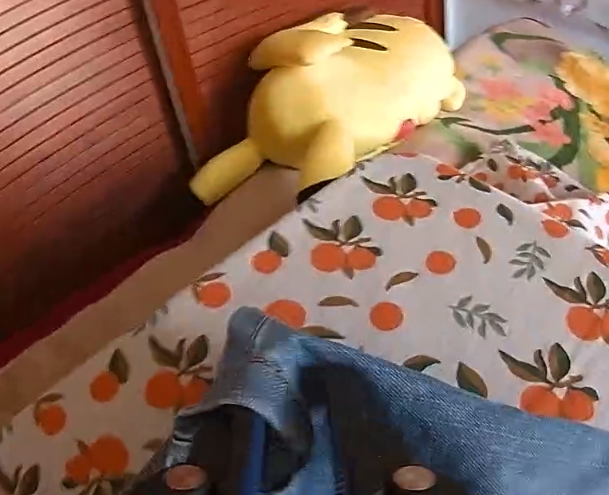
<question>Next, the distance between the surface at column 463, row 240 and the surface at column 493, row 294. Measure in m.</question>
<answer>0.047 meters</answer>
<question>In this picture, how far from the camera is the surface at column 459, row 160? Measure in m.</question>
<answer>0.682 meters</answer>
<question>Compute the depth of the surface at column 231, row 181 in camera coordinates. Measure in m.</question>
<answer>0.728 meters</answer>
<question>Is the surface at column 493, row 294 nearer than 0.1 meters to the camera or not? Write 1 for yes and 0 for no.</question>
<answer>0</answer>
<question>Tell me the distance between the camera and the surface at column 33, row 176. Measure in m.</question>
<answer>0.642 meters</answer>
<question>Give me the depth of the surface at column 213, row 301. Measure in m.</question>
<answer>0.307 meters</answer>
